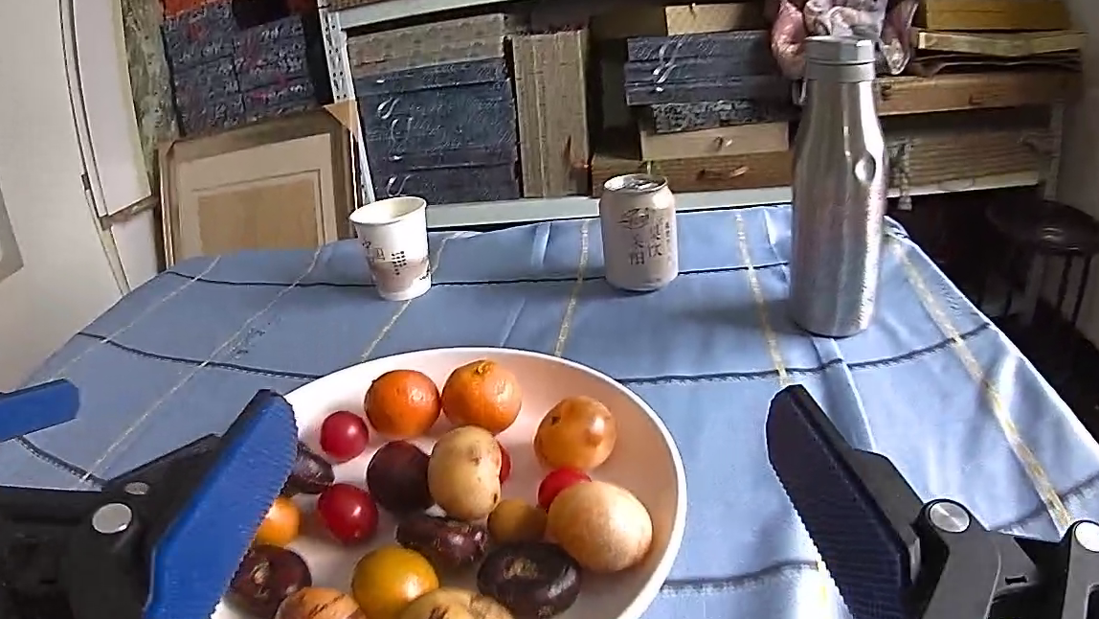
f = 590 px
Find the distance between the tall silver metal bottle and the camera. Give it in mm. No need to be exact. Say it as you would aloud. -> three hundred sixty millimetres
Could you tell me the width of the white paper cup (mm)? No need to be exact. Say it as you would aloud. -> sixty-two millimetres
Say how far the white paper cup at (392,246) is from the tall silver metal bottle at (838,189). Give it in mm. No need to be exact. Say it as you would aloud. -> three hundred seventy-three millimetres
Camera-wise, the round white ceramic plate or the pale drink can, which is closer? -> the round white ceramic plate
The length of the white paper cup is what (mm)? No need to be exact. Say it as you would aloud. -> ninety-seven millimetres
